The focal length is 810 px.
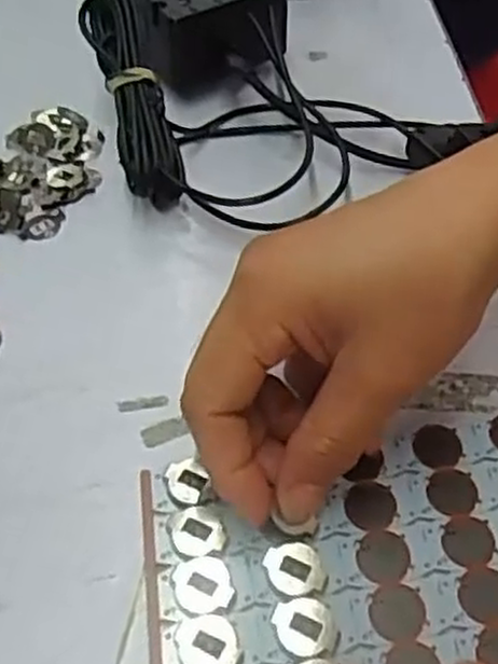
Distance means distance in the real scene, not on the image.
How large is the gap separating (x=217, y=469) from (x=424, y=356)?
0.074 metres

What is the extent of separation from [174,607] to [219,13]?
0.275m

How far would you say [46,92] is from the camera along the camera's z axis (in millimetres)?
493

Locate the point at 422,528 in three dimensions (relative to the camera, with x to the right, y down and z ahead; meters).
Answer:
(0.060, 0.067, 0.285)

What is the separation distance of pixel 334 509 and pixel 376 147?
203 mm

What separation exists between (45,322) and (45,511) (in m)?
0.084

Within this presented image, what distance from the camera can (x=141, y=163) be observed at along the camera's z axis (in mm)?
363

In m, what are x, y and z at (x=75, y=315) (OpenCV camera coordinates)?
(-0.072, -0.008, 0.349)

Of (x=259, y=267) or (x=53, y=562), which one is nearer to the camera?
(x=259, y=267)

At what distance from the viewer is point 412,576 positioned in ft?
0.904

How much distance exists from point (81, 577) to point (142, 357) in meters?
0.088

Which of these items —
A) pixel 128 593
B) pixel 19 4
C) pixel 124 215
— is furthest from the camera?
pixel 19 4

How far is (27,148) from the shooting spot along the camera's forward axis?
0.405 m

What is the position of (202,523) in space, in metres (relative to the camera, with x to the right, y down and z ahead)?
(-0.015, 0.064, 0.286)

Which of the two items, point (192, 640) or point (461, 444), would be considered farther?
point (461, 444)

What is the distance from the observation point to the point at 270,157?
0.406 metres

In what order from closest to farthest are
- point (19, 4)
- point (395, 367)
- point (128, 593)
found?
point (395, 367), point (128, 593), point (19, 4)

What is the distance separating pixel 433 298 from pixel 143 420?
0.125 m

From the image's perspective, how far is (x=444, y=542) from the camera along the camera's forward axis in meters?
0.282

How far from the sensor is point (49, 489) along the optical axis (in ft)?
0.985

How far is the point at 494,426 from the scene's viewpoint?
307 mm

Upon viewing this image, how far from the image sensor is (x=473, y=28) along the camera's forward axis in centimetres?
88.9

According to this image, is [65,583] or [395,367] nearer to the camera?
[395,367]
